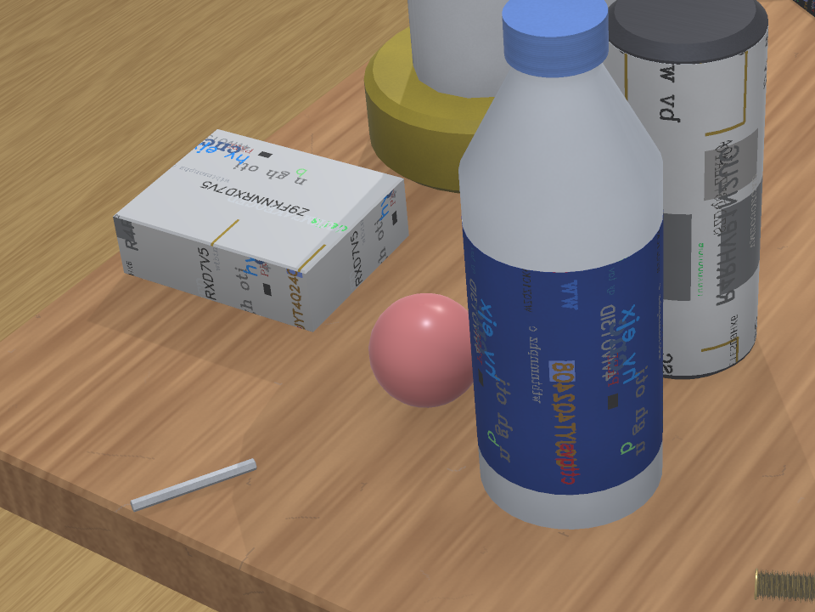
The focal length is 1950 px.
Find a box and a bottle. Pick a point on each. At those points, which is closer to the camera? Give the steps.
Box: pixel (263, 228), depth ~ 73.3 cm
Bottle: pixel (564, 277), depth ~ 57.1 cm
Depths: 57.1 < 73.3
Answer: bottle
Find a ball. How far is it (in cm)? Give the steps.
Position in the image: (423, 350)
Opposite edges: (415, 294), (423, 407)
Apparent span = sqrt((423 - 415)**2 + (407 - 294)**2) = 113 px
Real span ~ 3.9 cm
Distance from the camera = focal length * real span / apparent span = 1950 * 3.9 / 113 = 67.3 cm
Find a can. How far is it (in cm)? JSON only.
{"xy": [707, 164], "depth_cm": 63.0}
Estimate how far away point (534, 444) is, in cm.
61.3
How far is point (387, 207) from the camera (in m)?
0.750
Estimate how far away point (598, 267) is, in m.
0.571
